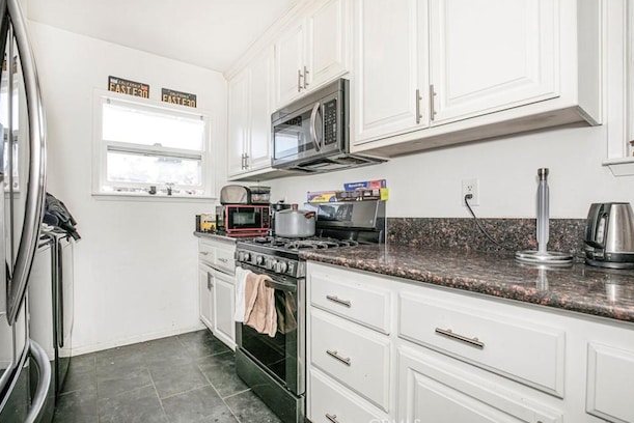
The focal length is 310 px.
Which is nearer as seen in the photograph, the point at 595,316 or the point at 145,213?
the point at 595,316

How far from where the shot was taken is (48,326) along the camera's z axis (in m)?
1.48

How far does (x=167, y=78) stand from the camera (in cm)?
277

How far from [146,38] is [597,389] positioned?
315cm

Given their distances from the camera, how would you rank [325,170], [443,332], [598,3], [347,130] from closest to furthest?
[443,332]
[598,3]
[347,130]
[325,170]

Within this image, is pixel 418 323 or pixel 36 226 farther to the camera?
pixel 418 323

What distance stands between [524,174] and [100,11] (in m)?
2.75

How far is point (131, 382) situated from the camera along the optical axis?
1.98 m

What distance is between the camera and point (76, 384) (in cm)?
194

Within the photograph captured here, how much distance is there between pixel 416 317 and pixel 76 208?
101 inches

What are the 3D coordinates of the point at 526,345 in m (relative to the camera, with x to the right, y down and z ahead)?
(0.52, 0.33, 0.78)

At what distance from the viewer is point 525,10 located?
1.05 meters

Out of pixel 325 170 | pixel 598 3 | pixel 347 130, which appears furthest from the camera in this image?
pixel 325 170

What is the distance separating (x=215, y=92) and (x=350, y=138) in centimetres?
191

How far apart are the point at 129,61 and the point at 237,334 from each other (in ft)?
7.74

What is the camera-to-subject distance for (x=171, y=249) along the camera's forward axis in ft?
9.11

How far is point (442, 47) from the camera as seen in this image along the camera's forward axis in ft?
4.15

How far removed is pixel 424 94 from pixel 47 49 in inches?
106

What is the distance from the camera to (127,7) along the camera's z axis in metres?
2.08

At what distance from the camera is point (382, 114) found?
59.5 inches

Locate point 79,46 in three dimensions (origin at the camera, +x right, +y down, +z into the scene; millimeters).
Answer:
(-1824, -1269, 2396)

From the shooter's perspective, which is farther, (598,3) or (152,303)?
(152,303)

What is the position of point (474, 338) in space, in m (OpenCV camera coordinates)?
(0.44, 0.35, 0.88)
